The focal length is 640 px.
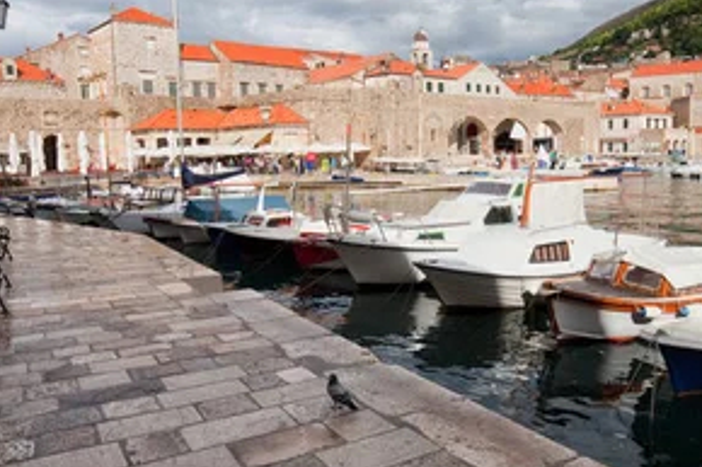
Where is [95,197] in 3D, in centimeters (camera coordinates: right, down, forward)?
(-928, -132, 2432)

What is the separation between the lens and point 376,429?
140 inches

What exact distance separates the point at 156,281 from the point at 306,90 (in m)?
38.7

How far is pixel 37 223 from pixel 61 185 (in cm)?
1527

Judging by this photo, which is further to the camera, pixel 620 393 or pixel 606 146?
pixel 606 146

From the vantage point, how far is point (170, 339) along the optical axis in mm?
5523

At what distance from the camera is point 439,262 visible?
11.3 m

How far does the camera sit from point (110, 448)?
3470 millimetres

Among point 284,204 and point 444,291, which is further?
point 284,204

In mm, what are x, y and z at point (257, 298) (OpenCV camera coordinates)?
(-966, 696, 6879)

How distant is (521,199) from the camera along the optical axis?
12870 mm

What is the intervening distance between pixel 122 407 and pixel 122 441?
53 centimetres

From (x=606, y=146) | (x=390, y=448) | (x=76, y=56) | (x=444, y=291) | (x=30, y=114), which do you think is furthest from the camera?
(x=606, y=146)

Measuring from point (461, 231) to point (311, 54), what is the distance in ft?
162

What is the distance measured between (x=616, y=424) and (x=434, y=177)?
100ft

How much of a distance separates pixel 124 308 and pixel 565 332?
6129 mm

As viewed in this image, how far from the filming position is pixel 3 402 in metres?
4.19

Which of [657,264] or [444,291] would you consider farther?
[444,291]

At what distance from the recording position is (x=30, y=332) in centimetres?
593

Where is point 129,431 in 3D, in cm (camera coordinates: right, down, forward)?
(-123, 112, 368)

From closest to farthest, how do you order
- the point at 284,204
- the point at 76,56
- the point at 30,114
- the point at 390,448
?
the point at 390,448
the point at 284,204
the point at 30,114
the point at 76,56

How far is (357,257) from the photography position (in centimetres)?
1309

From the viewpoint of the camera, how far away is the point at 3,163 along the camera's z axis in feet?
136
